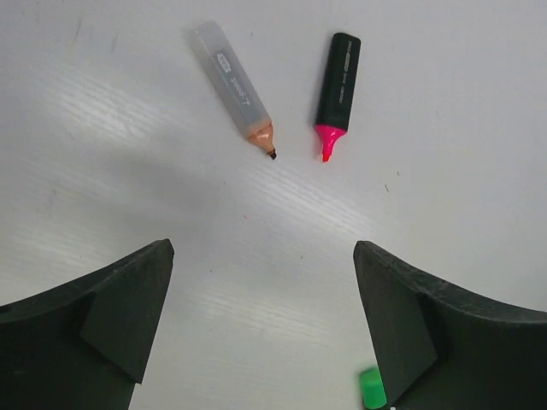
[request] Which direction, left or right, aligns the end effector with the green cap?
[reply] right
